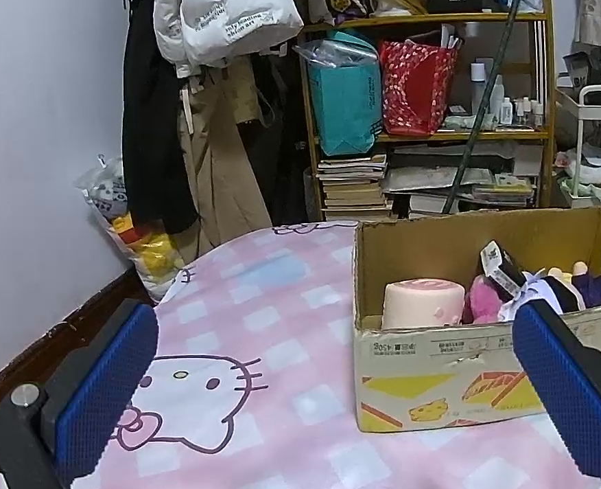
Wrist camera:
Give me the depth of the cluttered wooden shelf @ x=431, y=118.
105.8cm.

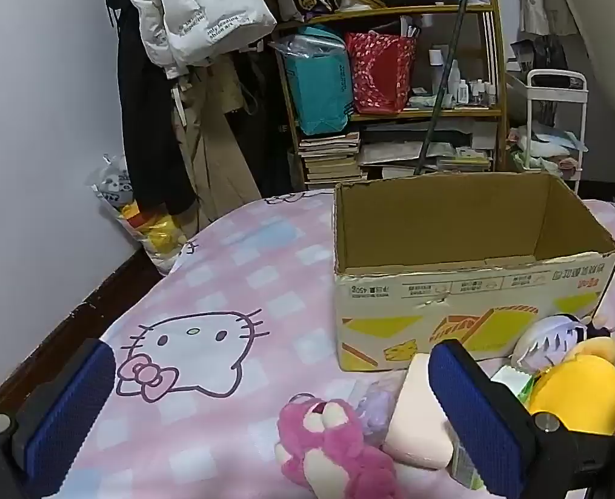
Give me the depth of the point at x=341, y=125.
110.3cm.

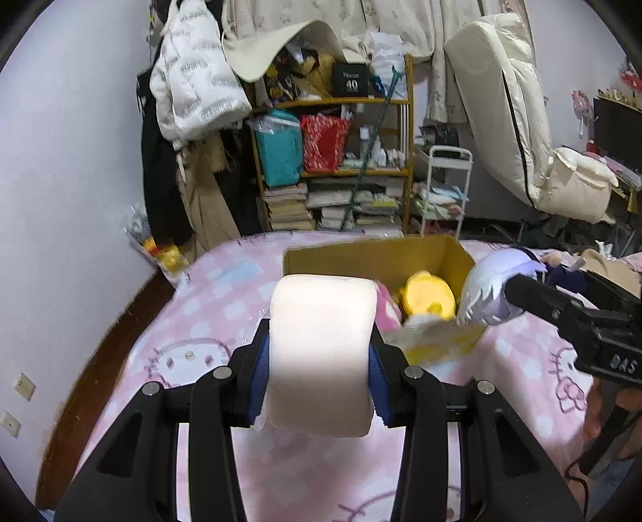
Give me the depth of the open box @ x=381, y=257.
33.7cm.

